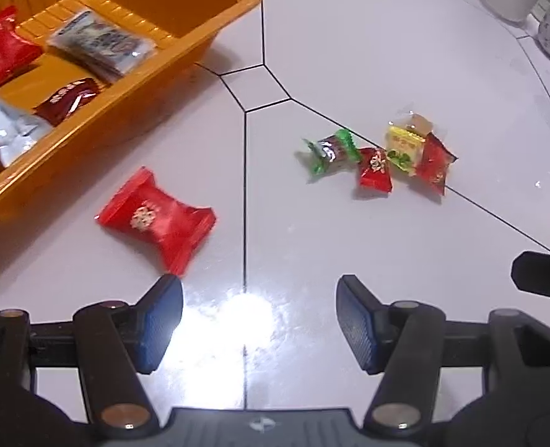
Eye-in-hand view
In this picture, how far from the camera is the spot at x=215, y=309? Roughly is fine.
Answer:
27 centimeters
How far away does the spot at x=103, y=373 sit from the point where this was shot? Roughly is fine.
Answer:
7 centimeters
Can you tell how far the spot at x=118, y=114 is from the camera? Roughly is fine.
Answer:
30 centimeters
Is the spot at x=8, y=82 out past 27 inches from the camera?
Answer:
no
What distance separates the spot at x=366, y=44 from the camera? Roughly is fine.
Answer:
44 centimeters
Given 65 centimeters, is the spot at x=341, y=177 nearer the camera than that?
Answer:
yes
